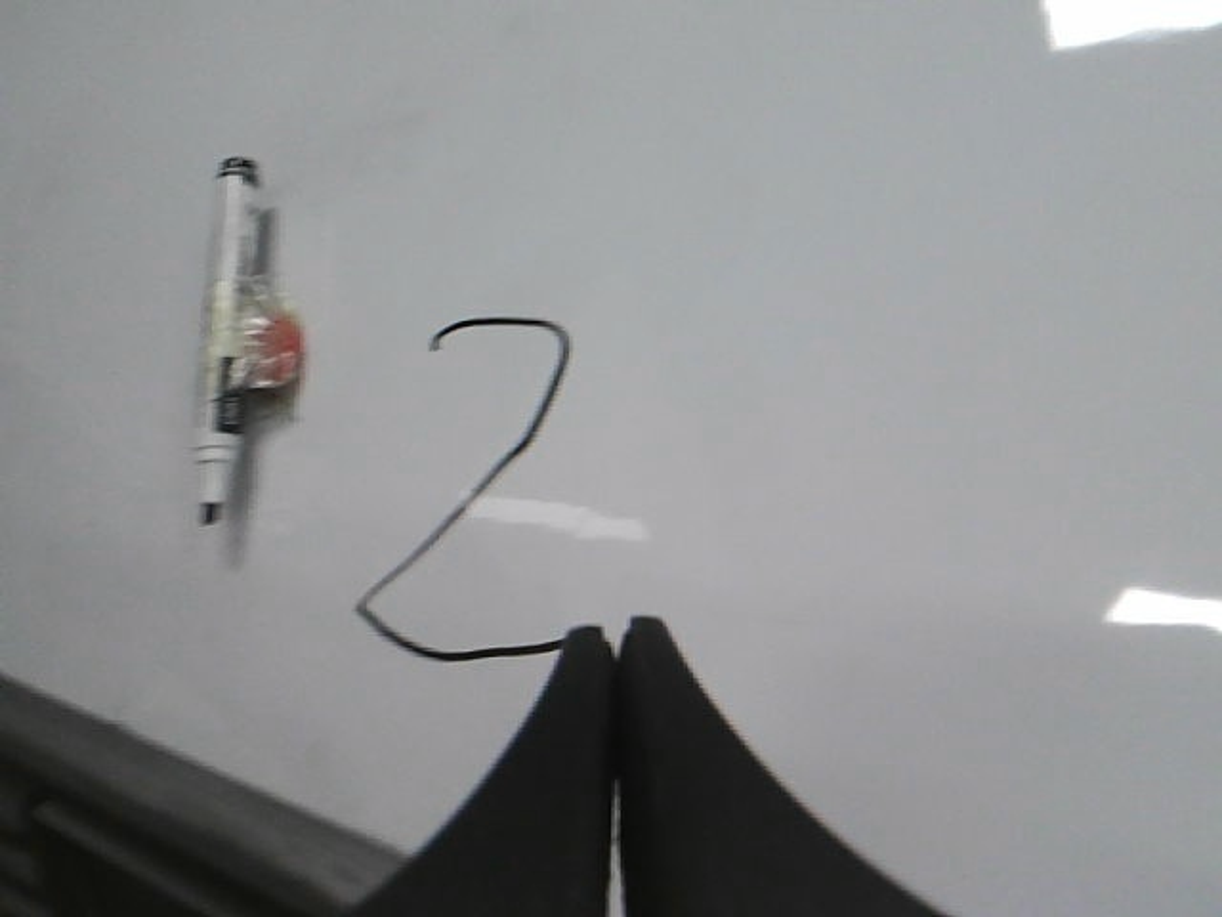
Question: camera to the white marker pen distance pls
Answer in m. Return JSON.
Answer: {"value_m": 0.336}

